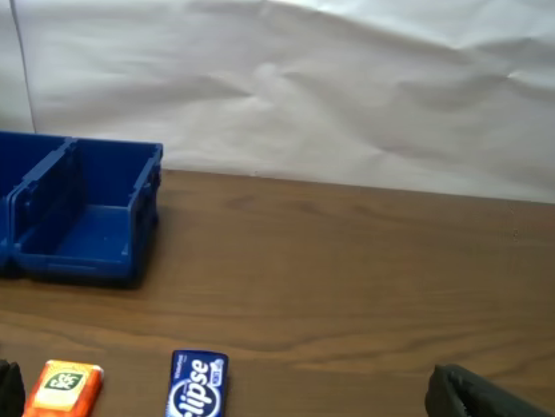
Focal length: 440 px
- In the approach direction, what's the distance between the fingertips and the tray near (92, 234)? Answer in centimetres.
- 31.8 centimetres
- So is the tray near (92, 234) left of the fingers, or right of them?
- left
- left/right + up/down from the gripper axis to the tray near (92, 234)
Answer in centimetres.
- 14.7 centimetres to the left, then 14.2 centimetres down
